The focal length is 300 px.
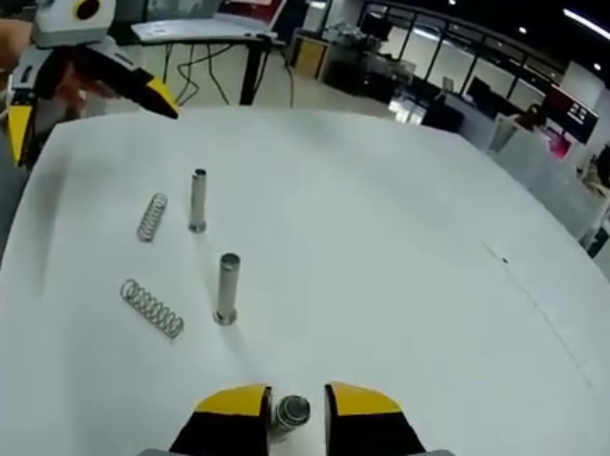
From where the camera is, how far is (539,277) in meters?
0.37

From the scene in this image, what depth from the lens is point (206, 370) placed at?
161 mm

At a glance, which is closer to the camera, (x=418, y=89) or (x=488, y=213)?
(x=488, y=213)

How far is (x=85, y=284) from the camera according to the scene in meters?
0.18

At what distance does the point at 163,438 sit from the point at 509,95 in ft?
18.23

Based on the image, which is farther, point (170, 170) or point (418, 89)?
point (418, 89)

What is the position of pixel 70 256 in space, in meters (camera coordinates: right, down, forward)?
(-0.198, 0.019, 0.191)

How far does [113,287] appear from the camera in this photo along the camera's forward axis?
0.606 ft

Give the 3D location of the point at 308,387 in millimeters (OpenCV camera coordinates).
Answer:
(3, 102, 169)

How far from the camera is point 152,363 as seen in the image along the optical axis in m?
0.15

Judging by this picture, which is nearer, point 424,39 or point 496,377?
point 496,377

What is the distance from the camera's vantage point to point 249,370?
169mm

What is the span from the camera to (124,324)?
166 mm

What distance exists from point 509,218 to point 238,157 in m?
0.53

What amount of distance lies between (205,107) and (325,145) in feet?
0.79

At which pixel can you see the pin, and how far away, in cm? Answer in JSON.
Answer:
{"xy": [288, 413], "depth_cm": 10.5}

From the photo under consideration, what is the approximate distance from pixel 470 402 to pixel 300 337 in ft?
0.51

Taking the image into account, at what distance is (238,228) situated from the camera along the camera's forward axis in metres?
0.27
